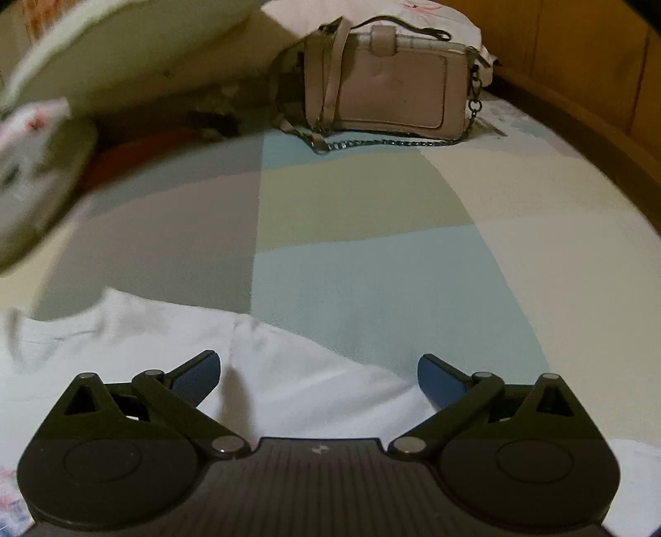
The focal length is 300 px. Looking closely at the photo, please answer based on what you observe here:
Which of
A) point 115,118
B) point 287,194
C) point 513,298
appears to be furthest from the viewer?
point 115,118

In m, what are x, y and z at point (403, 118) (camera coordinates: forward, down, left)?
(0.322, -0.198, -0.100)

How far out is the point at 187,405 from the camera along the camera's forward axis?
7.0 centimetres

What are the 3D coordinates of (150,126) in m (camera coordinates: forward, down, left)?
(0.413, -0.266, 0.286)

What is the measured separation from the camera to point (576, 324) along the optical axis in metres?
0.15

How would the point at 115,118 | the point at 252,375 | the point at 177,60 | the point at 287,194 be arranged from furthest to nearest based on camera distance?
the point at 115,118 → the point at 177,60 → the point at 287,194 → the point at 252,375

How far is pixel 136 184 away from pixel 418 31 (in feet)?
1.30

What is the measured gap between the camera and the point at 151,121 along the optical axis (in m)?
0.41

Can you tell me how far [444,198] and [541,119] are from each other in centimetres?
40.6

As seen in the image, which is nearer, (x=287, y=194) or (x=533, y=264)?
(x=533, y=264)

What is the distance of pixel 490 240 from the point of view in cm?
20.4

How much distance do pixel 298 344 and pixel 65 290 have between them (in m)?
0.23

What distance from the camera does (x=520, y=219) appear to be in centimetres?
21.8

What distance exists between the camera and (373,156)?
0.974ft

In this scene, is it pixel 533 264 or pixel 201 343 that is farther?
pixel 533 264

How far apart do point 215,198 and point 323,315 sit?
0.17 metres

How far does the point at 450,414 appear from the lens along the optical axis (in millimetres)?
68

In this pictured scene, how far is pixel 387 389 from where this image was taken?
13.5cm

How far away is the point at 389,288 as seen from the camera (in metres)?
0.18

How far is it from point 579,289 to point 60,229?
0.54 m

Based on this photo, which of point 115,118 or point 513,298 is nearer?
point 513,298

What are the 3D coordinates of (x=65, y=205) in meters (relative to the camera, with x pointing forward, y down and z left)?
(0.319, -0.114, 0.366)

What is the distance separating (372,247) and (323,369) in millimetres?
97
